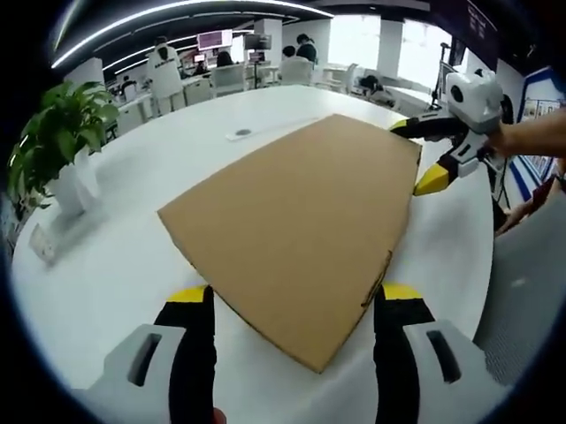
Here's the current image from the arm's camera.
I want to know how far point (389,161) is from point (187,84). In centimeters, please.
around 301.6 cm
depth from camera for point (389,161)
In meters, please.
around 0.177 m
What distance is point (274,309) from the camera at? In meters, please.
around 0.077 m
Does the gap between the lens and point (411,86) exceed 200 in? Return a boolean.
false
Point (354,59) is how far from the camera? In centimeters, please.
around 367.3 cm
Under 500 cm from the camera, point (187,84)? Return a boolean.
true
